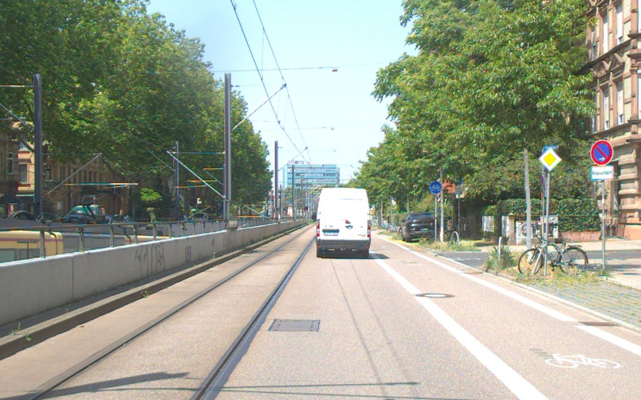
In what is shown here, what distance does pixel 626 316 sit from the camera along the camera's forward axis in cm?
1287

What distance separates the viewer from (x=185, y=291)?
17.4 metres

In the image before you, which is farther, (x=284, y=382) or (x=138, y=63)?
(x=138, y=63)

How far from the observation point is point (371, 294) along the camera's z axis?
653 inches

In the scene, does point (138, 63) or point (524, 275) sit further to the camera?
point (138, 63)

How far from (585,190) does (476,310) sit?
3685 centimetres

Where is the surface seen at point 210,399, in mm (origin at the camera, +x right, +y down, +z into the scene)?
(-915, 1587, 7023)

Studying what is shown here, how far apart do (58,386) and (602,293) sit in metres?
11.9

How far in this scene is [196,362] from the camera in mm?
8850

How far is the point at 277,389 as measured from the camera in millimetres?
7549

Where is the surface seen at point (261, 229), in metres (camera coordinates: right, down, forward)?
(-3.53, 1.68, 50.15)

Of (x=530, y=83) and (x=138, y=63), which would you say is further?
(x=138, y=63)

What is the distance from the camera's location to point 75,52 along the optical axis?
184 ft

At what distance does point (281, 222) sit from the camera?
2749 inches

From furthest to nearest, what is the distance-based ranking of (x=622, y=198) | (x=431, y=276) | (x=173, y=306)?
(x=622, y=198)
(x=431, y=276)
(x=173, y=306)

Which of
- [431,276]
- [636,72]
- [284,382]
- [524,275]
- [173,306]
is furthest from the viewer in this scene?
[636,72]

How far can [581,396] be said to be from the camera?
7228 mm

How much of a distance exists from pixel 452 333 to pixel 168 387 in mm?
4772

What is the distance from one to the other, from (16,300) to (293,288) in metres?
7.57

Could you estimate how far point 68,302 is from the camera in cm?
1315

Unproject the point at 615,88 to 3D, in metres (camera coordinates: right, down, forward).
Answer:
(15.01, -5.40, 42.21)

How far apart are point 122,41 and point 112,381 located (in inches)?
2292

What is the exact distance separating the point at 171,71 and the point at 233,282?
201 ft
